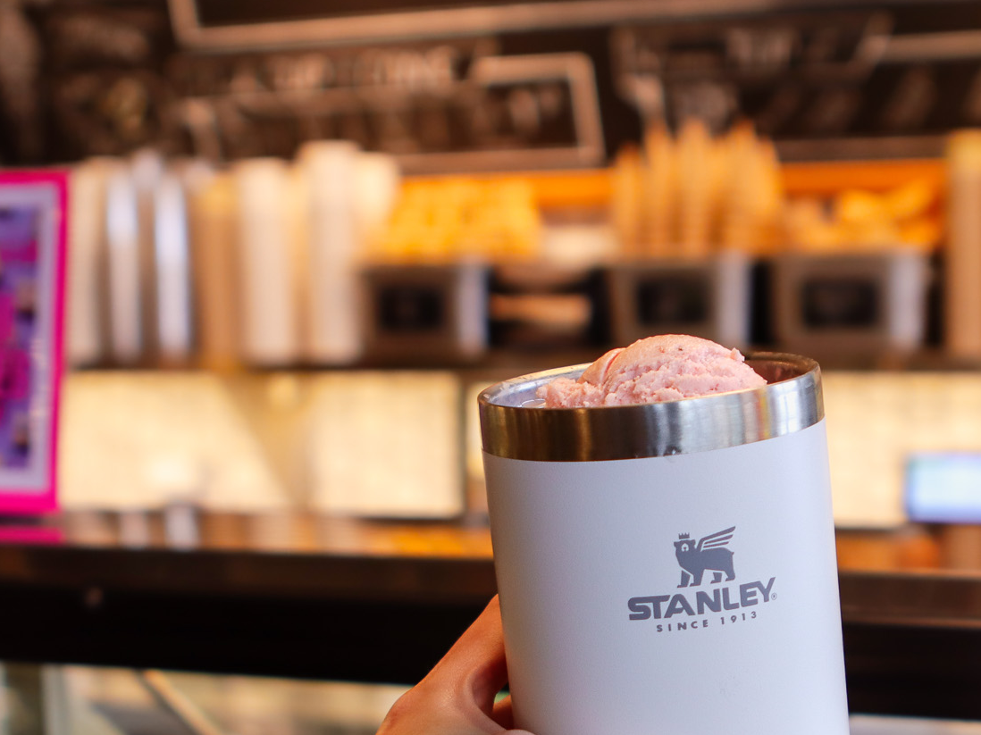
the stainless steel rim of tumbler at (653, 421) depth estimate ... 586 mm.
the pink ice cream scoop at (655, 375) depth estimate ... 622 mm.
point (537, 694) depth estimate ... 631 mm.
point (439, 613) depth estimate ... 847 mm.
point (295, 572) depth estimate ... 881 mm.
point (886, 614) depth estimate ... 797 mm.
